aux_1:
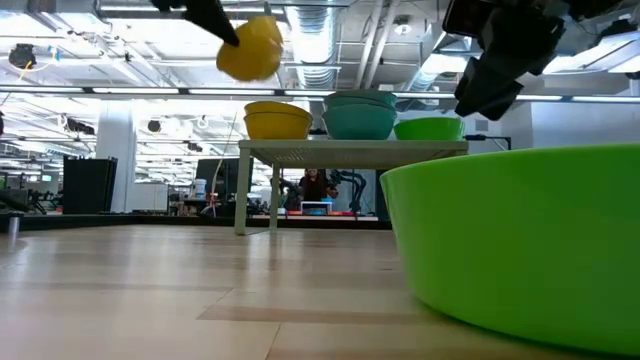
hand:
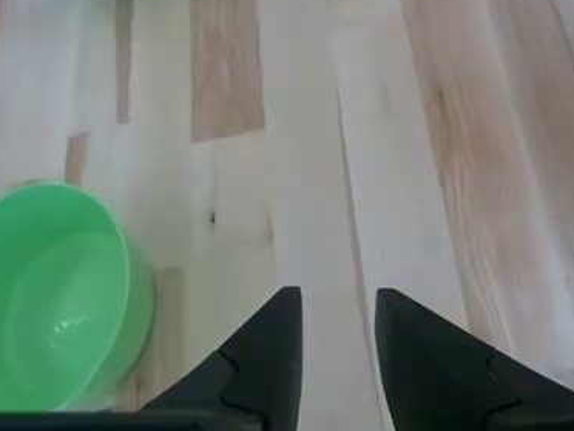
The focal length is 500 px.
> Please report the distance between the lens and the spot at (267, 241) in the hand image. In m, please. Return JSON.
{"estimate_m": 0.266}
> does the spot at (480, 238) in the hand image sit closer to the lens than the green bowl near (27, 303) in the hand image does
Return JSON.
{"estimate": true}
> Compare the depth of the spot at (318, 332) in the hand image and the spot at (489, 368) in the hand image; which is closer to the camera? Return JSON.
{"estimate": "spot at (489, 368) in the hand image"}
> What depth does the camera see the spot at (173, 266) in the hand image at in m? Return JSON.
{"estimate_m": 0.276}
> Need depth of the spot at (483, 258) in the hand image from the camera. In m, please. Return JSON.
{"estimate_m": 0.233}
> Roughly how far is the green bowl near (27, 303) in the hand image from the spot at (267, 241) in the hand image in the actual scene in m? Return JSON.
{"estimate_m": 0.146}
